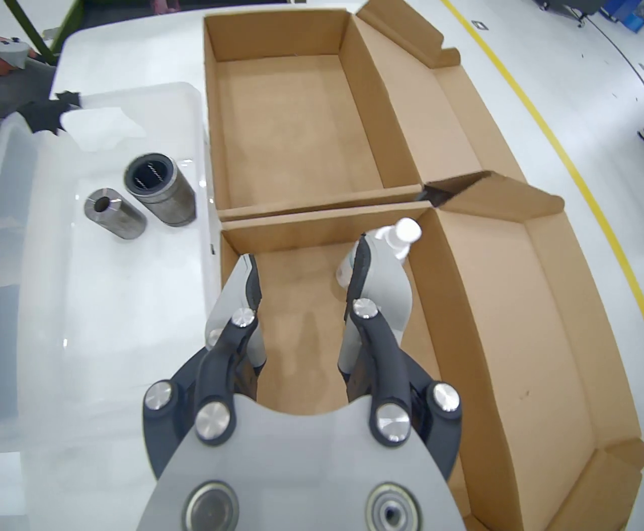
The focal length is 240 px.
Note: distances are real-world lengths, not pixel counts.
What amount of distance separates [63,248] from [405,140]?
415mm

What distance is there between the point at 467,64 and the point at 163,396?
7.025 feet

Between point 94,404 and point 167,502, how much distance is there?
11.18 inches

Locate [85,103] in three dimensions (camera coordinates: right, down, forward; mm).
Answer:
(-224, -151, 216)

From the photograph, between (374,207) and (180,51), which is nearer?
(374,207)

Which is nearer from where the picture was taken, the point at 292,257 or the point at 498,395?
the point at 498,395

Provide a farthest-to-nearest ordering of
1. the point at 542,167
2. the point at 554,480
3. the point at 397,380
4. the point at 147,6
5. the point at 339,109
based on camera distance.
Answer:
the point at 542,167 → the point at 147,6 → the point at 339,109 → the point at 554,480 → the point at 397,380

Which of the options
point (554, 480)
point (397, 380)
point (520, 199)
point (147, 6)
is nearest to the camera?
point (397, 380)

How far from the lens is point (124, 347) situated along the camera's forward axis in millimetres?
245

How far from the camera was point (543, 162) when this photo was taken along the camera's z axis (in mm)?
1260

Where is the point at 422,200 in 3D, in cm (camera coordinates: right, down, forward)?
(11.4, -6.0, 25.1)

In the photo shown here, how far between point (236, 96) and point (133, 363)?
373mm

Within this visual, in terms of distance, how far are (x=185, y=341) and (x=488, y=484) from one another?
0.326 metres

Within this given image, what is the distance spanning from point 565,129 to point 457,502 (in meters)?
2.153

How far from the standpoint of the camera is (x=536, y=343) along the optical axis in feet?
0.808

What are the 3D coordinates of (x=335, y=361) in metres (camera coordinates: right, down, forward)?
(0.021, 0.110, 0.255)

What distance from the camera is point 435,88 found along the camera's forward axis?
414mm

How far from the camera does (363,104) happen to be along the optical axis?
0.341m

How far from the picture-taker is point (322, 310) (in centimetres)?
26.9

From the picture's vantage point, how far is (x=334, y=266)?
286mm

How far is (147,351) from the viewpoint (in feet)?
0.806

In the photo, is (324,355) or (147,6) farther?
(147,6)

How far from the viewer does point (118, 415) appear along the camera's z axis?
226 mm
